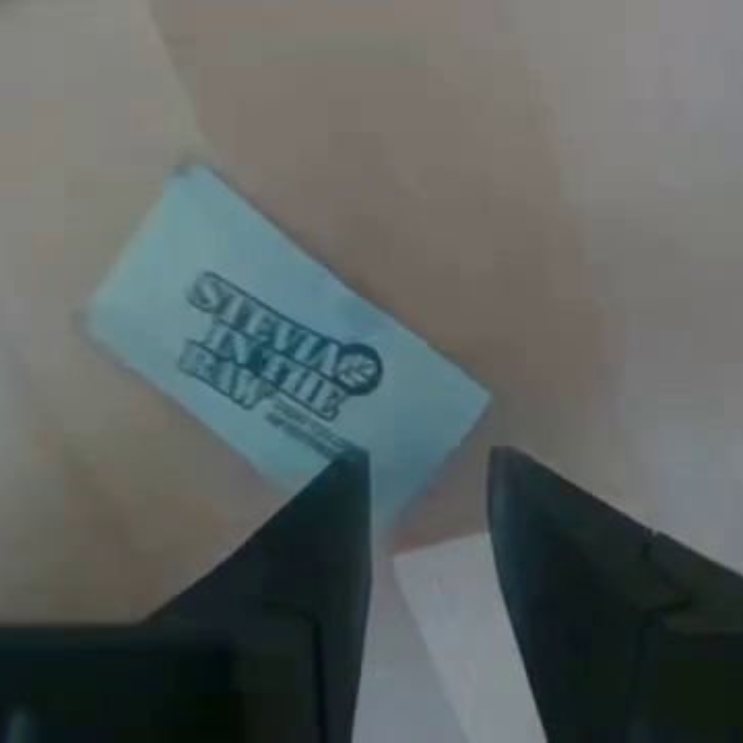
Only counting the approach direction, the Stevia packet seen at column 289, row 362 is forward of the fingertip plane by 0.009 m.
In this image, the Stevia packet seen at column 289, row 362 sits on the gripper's left.
